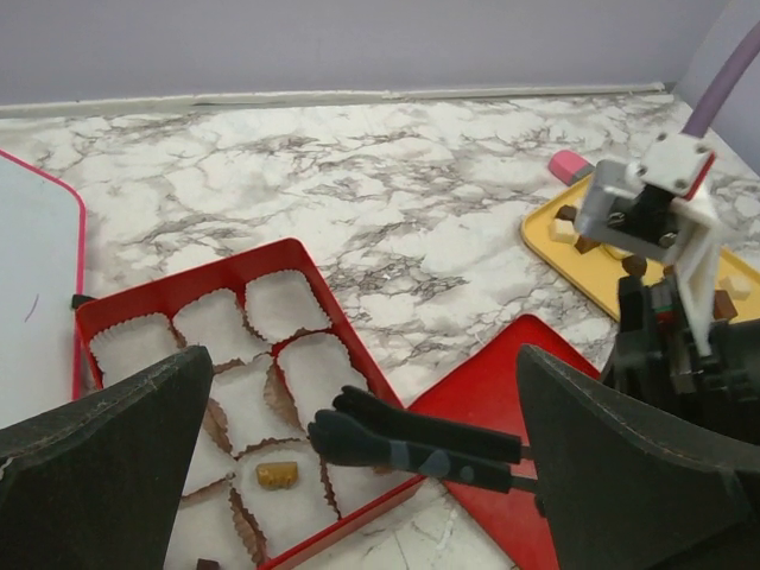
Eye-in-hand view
### What is the lateral distance, with direction, from the gripper tips to the red lid, in m? Answer in a sentence.
Lining my fingers up with the red lid takes a sideways move of 0.091 metres right.

### What's the forward offset of the red lid from the fingertips along the tool axis, in m? Answer in a sentence.
The axial distance from the jaws to the red lid is 0.152 metres.

